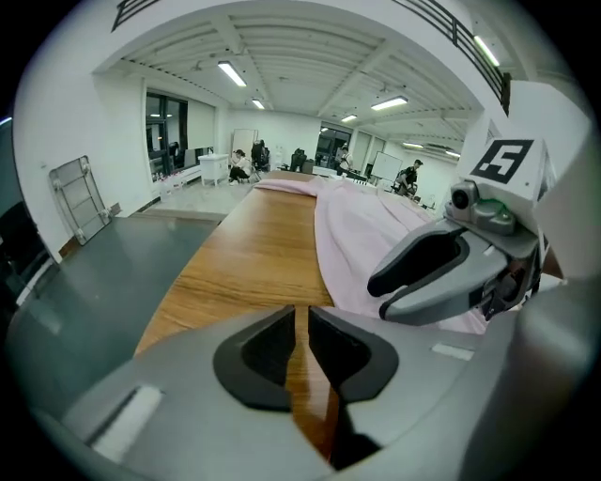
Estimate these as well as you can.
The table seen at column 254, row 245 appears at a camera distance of 221 millimetres.
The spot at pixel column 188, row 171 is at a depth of 3245 millimetres.
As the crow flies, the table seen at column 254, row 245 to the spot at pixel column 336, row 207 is 232 millimetres.
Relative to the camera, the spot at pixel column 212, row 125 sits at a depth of 3964 millimetres.
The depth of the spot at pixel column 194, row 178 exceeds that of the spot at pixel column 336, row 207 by 3165 millimetres.
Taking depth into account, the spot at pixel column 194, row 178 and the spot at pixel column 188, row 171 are 299 millimetres apart.
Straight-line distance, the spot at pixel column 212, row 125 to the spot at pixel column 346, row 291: 6569 millimetres.
